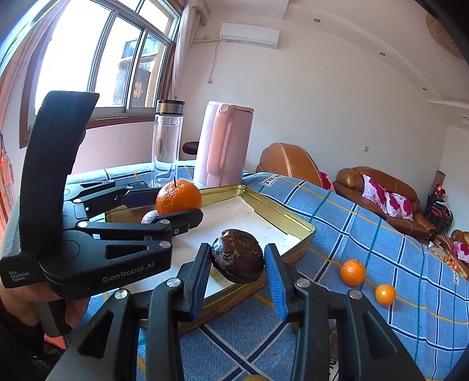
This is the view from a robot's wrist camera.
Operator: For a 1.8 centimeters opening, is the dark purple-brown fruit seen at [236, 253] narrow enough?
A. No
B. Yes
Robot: A. No
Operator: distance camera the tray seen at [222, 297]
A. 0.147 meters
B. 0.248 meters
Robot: A. 0.147 meters
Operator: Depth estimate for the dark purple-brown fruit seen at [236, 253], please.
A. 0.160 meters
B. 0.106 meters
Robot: B. 0.106 meters
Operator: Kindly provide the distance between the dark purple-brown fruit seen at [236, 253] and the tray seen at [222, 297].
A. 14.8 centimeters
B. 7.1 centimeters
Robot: B. 7.1 centimeters
